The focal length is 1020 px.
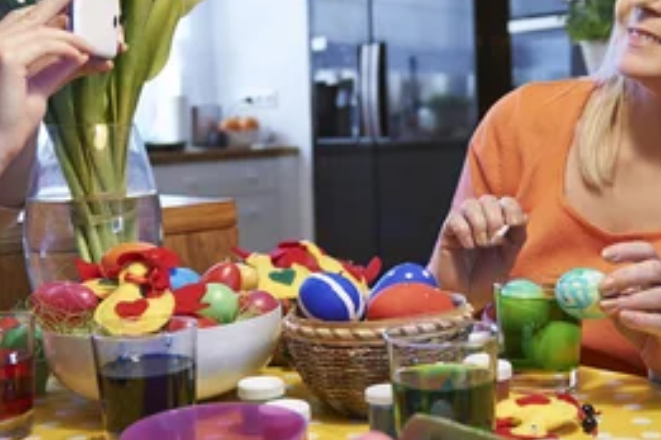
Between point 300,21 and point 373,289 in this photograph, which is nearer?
point 373,289

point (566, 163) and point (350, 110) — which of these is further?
point (350, 110)

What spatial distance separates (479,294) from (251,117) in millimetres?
3818

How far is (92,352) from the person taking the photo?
1.04 metres

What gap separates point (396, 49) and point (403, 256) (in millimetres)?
887

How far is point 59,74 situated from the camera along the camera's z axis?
1122 mm

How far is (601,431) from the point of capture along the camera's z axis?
968 millimetres

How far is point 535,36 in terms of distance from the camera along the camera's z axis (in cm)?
387

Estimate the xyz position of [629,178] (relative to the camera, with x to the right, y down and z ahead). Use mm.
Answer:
(445, -63, 1507)

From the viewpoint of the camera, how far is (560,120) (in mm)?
1614

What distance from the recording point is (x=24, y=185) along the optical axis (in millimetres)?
1483

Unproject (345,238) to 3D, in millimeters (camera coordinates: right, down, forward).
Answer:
(71, 84, 4667)

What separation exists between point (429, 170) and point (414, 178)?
100mm

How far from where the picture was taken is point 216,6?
539cm

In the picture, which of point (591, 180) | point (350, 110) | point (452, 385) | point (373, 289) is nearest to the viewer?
point (452, 385)

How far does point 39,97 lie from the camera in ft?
3.44

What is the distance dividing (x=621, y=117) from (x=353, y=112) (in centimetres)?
309

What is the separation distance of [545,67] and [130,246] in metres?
2.96

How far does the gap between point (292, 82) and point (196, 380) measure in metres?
4.02

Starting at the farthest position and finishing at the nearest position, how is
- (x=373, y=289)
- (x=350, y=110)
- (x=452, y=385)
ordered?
(x=350, y=110) > (x=373, y=289) > (x=452, y=385)

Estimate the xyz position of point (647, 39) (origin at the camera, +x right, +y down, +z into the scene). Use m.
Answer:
(0.43, -0.25, 1.38)

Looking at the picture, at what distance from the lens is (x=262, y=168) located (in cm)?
484

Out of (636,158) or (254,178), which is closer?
(636,158)
